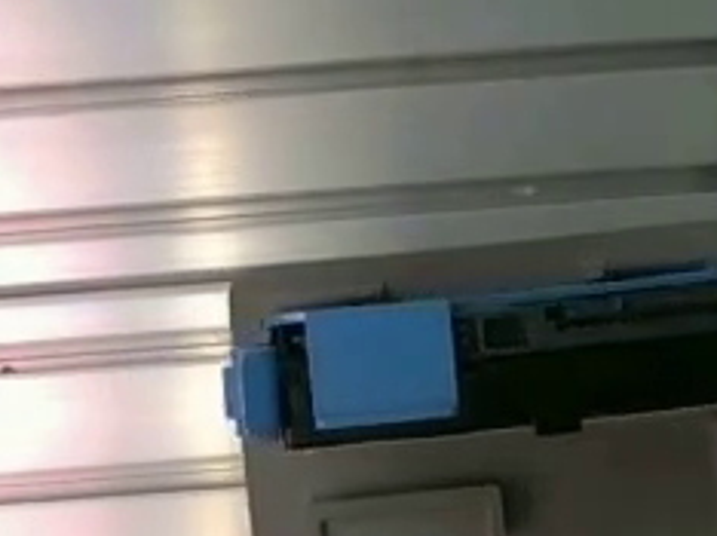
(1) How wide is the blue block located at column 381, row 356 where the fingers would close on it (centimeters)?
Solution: 2.6 cm
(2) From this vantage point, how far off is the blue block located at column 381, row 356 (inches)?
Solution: 8.6 in
